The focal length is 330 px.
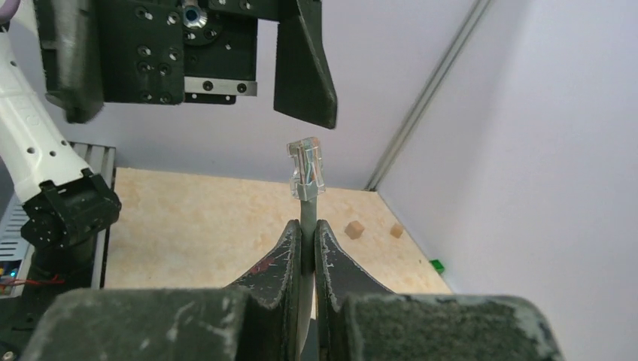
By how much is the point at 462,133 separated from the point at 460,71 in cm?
16.6

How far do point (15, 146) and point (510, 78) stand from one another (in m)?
0.883

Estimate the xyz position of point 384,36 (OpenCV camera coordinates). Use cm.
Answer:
(15.3, -34.5, 76.4)

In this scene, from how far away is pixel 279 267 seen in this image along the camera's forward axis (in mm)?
91

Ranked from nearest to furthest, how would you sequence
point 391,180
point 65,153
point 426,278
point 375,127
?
1. point 65,153
2. point 426,278
3. point 375,127
4. point 391,180

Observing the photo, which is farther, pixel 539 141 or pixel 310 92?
pixel 539 141

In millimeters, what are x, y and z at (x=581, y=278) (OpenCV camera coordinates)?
(486, 178, 595)

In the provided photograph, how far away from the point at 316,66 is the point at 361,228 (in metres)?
0.667

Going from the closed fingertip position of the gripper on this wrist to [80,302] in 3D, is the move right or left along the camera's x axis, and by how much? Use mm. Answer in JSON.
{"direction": "left", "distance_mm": 20}

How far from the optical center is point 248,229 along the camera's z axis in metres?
0.666

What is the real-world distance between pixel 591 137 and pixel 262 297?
75.2 centimetres

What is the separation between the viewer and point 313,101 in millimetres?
147

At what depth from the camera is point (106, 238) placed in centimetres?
52.1

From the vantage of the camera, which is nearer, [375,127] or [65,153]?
[65,153]

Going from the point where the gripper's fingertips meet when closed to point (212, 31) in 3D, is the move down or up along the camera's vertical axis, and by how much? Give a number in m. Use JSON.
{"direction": "up", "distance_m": 0.106}

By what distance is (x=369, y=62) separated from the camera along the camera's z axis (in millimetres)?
794

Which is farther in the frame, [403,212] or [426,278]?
[403,212]

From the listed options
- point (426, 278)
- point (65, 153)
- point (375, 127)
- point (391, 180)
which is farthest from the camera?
point (391, 180)

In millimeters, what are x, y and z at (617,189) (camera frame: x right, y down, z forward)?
(524, 11, 565)

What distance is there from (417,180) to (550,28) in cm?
45.8

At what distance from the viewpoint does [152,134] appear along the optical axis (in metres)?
0.710

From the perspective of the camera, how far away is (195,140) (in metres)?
0.757

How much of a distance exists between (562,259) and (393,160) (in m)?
0.507

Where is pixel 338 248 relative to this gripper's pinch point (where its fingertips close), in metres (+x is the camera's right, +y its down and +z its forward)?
(0.010, 0.001, -0.042)

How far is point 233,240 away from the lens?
627mm

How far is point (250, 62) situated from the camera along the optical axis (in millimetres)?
198

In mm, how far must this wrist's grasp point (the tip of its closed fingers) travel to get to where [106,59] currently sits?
130
